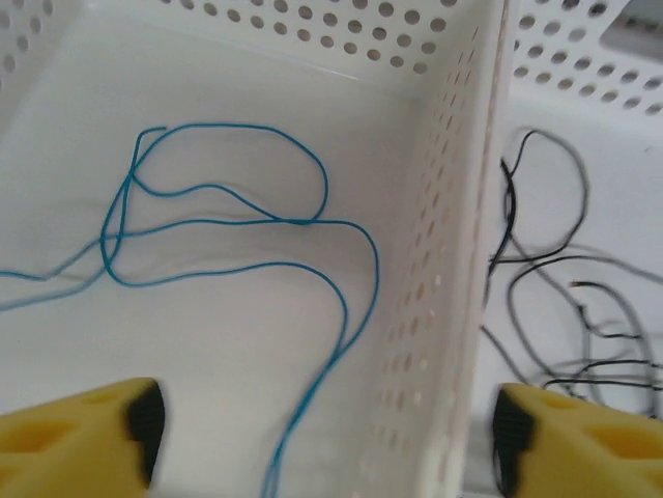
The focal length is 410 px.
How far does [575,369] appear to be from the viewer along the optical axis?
0.22m

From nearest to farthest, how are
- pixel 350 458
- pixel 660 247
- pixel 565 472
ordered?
pixel 565 472, pixel 350 458, pixel 660 247

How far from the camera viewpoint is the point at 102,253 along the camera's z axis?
21.2 cm

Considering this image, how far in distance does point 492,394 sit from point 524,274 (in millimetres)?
70

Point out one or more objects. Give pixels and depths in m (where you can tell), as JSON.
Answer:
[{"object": "wall", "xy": [447, 259], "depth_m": 0.152}, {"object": "blue cable", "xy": [237, 206]}]

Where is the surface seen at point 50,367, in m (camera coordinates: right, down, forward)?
(-0.131, 0.055, 0.192)

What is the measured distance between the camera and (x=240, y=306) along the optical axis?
21.0cm

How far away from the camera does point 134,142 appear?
23.4cm

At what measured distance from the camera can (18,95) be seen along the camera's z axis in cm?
23.1

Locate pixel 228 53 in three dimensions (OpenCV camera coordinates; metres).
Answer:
(-0.062, -0.127, 0.259)

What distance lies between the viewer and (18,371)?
19.1cm

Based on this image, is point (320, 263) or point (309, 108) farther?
point (309, 108)

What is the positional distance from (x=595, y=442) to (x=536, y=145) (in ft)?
0.78

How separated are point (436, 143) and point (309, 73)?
10.1cm

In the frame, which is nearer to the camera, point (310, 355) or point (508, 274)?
point (310, 355)

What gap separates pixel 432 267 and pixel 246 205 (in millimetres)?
113

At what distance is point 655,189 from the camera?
0.26 m

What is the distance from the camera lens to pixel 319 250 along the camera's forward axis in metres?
0.22
